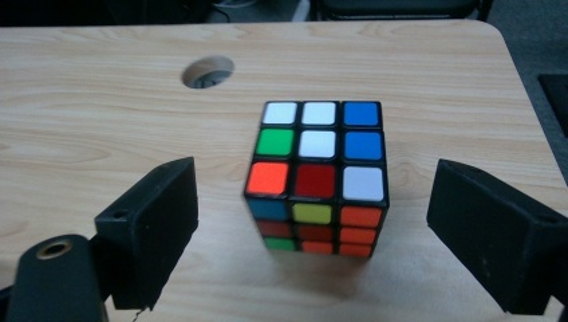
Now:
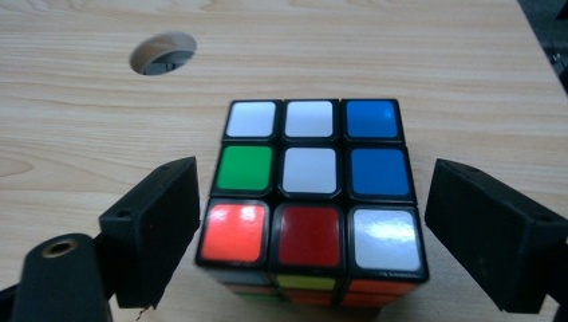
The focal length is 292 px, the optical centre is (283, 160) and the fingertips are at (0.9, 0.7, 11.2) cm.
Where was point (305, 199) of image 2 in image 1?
[313, 161]
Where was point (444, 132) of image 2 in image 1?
[430, 135]
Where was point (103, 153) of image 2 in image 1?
[162, 146]
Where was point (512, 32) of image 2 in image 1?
[493, 59]
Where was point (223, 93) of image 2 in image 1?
[254, 103]
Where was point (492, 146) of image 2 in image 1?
[467, 147]
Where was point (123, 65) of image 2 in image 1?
[176, 80]
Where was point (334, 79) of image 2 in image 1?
[344, 94]
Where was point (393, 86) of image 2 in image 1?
[391, 99]
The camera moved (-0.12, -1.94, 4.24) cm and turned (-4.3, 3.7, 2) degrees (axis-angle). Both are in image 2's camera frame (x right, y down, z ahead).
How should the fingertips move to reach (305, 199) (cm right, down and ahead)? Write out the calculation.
In image 1: (313, 161)
Lens distortion: small
Corrected for the turn = (313, 161) rotated by (4.3, -3.7, -2) degrees = (294, 138)
Parallax in y = 138 - 199 = -61 px
Pixels from centre = 138 - 160 = -22 px
Depth = (focal length * move down - pixels from centre * move ahead) / parallax = (292 * (-1.94) - (-22) * 4.24) / (-61) = (-566.48 - (-93.28)) / (-61) = -473.2 / (-61) = 7.8 cm
Right of the camera = (x - centre x) * depth / focal length = (305 - 283) * 7.8 / 292 = 0.6 cm
Down from the camera = (y - centre y) * depth / focal length = (199 - 160) * 7.8 / 292 = 1.0 cm
From the fingertips = (right, down, depth) - fingertips = (0.6, 1.0, 7.8) - (0.9, 0.7, 11.2) = (-0.3, 0.3, -3.4) cm
Between the fingers? maybe
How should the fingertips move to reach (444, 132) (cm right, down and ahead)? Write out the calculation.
In image 1: (430, 135)
Lens distortion: small
Corrected for the turn = (430, 135) rotated by (4.3, -3.7, -2) degrees = (407, 109)
Parallax in x = 407 - 444 = -37 px
Pixels from centre = 407 - 283 = 124 px
Depth = (focal length * move right - pixels from centre * move ahead) / parallax = (292 * (-0.12) - 124 * 4.24) / (-37) = (-35.04 - 525.76) / (-37) = -560.8 / (-37) = 15.2 cm
Right of the camera = (x - centre x) * depth / focal length = (444 - 283) * 15.2 / 292 = 8.4 cm
Down from the camera = (y - centre y) * depth / focal length = (132 - 160) * 15.2 / 292 = -1.5 cm
From the fingertips = (right, down, depth) - fingertips = (8.4, -1.5, 15.2) - (0.9, 0.7, 11.2) = (7.5, -2.2, 4.0) cm
Between the fingers? no
